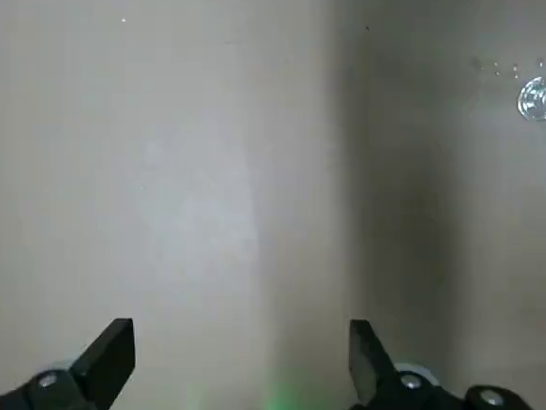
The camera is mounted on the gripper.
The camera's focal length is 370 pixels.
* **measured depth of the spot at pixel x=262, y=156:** 0.549 meters
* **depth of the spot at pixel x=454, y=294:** 0.608 meters
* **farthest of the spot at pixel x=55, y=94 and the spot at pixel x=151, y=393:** the spot at pixel x=151, y=393
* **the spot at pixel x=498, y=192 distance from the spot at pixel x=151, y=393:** 0.683 meters
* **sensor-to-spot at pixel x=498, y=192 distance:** 0.560 meters
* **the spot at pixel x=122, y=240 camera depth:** 0.589 meters
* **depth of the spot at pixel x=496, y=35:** 0.501 meters
